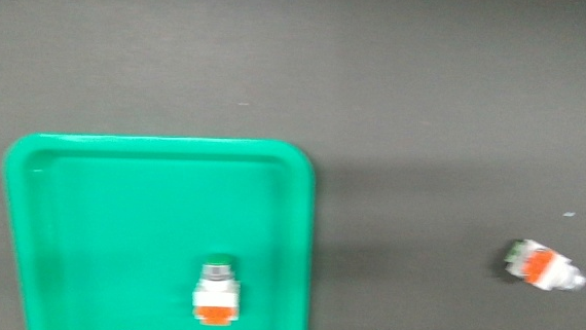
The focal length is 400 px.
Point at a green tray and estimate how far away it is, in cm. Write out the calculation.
Position in the image: (108, 193)
Opposite edges: (19, 290), (308, 298)
Apparent span = sqrt((308 - 19)^2 + (298 - 290)^2) = 289 px
Actual span ≈ 26.8 cm
Distance = focal length * actual span / apparent span = 400 * 26.8 / 289 = 37.1 cm
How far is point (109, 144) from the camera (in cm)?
34.1
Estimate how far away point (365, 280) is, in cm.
40.6
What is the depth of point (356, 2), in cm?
33.9
